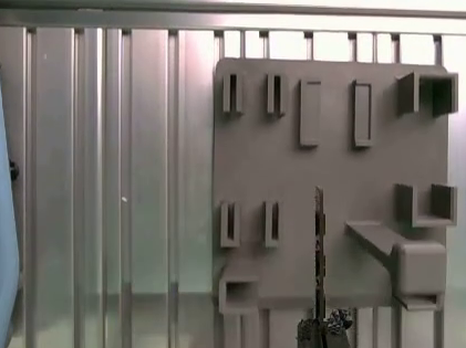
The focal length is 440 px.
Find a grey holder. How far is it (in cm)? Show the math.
Position in the image: (356, 130)
Endpoints: (214, 186), (447, 186)
Span in pixels = 447 - 214 = 233 px
Physical span: about 19.8 cm
Distance from the camera = focal length * physical span / span in pixels = 440 * 19.8 / 233 = 37.4 cm
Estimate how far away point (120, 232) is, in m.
0.377
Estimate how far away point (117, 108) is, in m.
0.375
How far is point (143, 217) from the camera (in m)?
0.379
